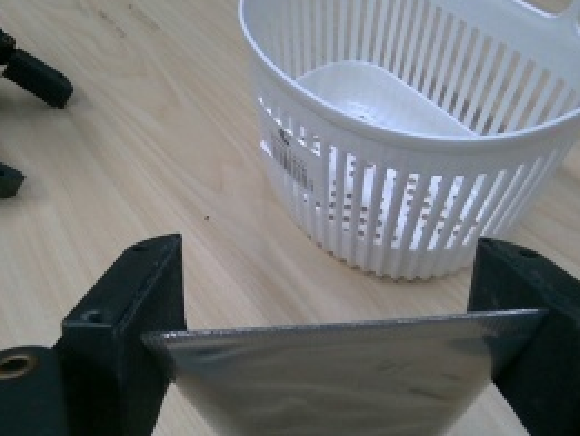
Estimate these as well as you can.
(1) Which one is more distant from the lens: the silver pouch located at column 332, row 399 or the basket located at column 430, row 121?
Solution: basket
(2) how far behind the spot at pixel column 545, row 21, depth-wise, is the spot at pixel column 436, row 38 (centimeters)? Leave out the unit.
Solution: 5.2
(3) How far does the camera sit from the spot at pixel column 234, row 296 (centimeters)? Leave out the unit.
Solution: 24.0
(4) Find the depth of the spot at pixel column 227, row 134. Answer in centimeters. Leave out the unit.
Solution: 31.2
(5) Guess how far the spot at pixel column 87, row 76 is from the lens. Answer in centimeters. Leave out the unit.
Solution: 35.5
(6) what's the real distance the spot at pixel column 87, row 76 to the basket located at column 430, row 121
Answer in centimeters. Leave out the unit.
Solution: 24.6
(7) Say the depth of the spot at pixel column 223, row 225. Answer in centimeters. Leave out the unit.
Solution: 26.8
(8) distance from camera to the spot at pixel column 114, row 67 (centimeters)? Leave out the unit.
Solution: 36.0
